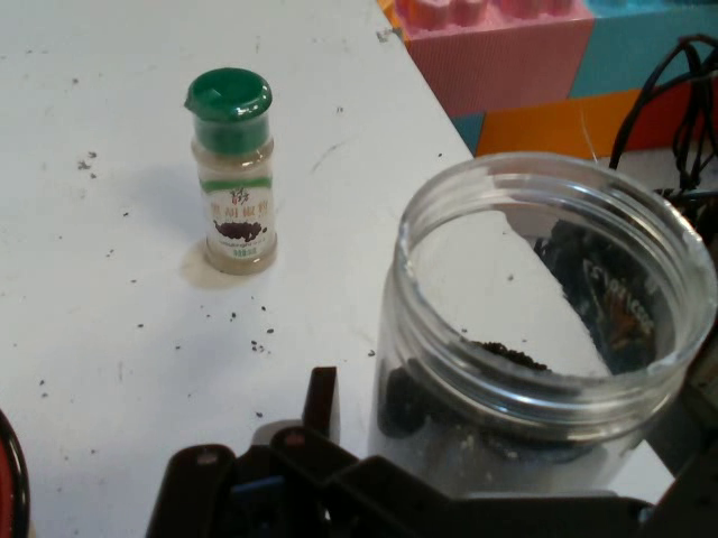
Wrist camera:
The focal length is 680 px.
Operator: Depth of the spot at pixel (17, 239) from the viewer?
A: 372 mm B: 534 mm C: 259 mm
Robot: A: 372 mm
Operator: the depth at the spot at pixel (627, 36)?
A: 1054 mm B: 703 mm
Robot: A: 1054 mm
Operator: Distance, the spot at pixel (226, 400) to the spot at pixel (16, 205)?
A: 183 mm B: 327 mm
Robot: A: 183 mm
